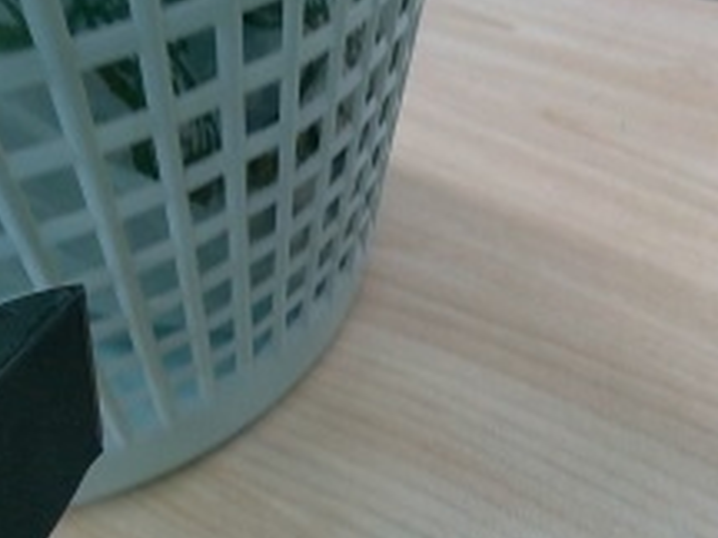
At which pixel can you see the lattice, and how far away, in cm?
=> (71, 117), 9.5 cm
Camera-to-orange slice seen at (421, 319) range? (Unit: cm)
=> No orange slice in view, so I can't say.
